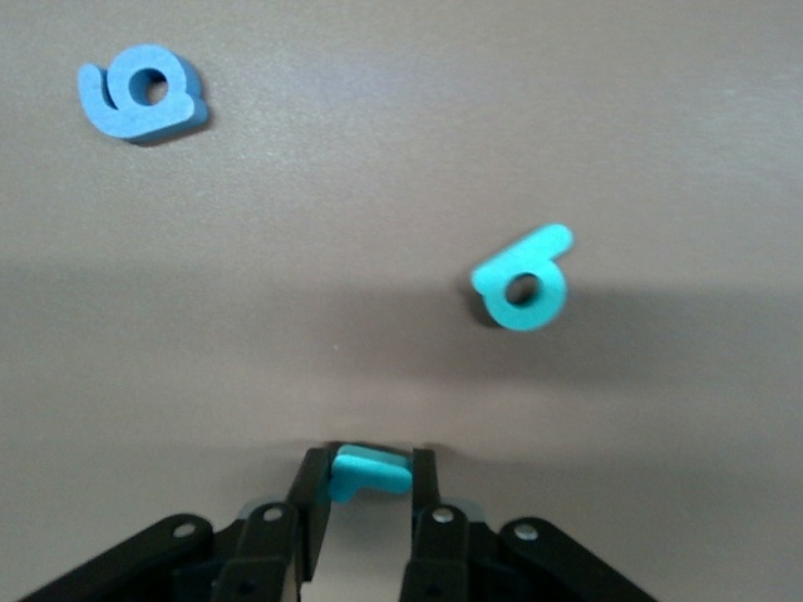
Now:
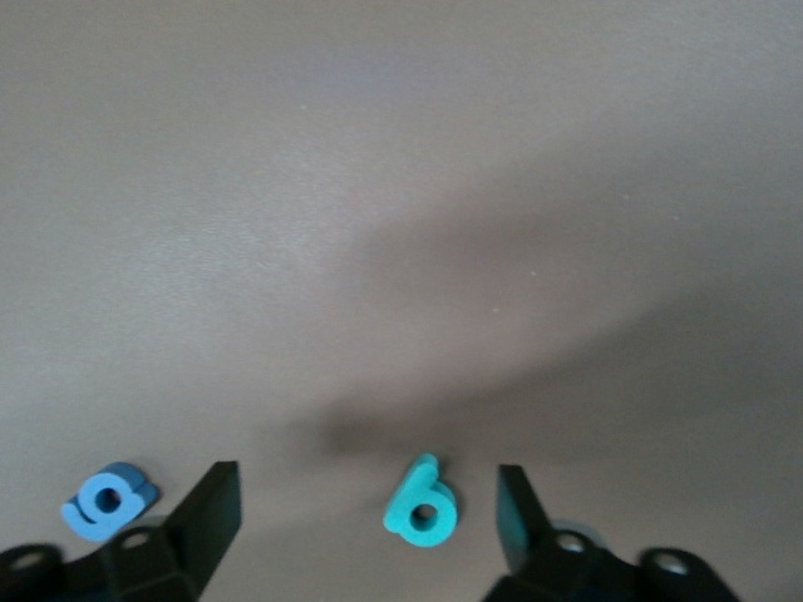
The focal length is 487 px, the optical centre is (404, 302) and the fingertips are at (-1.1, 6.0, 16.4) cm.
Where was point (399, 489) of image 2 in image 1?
[508, 249]
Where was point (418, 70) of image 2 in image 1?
out of view
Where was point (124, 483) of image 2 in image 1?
[181, 73]
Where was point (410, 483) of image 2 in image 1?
[528, 244]
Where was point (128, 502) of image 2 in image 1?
[175, 102]
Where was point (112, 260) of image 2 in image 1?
out of view
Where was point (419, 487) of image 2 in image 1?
[537, 252]
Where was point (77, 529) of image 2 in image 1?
[90, 111]
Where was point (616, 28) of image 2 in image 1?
out of view
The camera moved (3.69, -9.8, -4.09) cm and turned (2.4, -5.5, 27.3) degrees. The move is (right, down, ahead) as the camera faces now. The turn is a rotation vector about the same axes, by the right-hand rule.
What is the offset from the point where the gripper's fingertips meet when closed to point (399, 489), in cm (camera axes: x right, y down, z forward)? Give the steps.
Match in image 1: (508, 249)
Lens distortion: small
Without the rotation = (508, 249) rotated by (-2.4, 5.5, -27.3) degrees = (523, 214)
Disparity in y = 214 - 489 = -275 px
Pixels from centre = 214 - 302 = -88 px
Depth = (focal length * move down - pixels from centre * move ahead) / disparity = (487 * (-9.8) - (-88) * (-4.09)) / (-275) = (-4772.6 - 359.92) / (-275) = -5132.52 / (-275) = 18.7 cm
Right of the camera = (x - centre x) * depth / focal length = (399 - 404) * 18.7 / 487 = -0.2 cm
Down from the camera = (y - centre y) * depth / focal length = (489 - 302) * 18.7 / 487 = 7.2 cm
Offset = (right, down, depth) - fingertips = (-0.2, 7.2, 18.7) - (-1.1, 6.0, 16.4) = (0.9, 1.2, 2.3) cm
Is that point where the fingertips would close? no
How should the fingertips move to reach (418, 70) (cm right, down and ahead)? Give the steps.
Match in image 1: out of view, so can't triangulate
Estimated depth ~ 16.6 cm
Right of the camera = (x - centre x) * depth / focal length = (418 - 404) * 16.6 / 487 = 0.5 cm
Down from the camera = (y - centre y) * depth / focal length = (70 - 302) * 16.6 / 487 = -7.9 cm
Offset = (right, down, depth) - fingertips = (0.5, -7.9, 16.6) - (-1.1, 6.0, 16.4) = (1.6, -13.9, 0.2) cm
Is that point where the fingertips would close? no
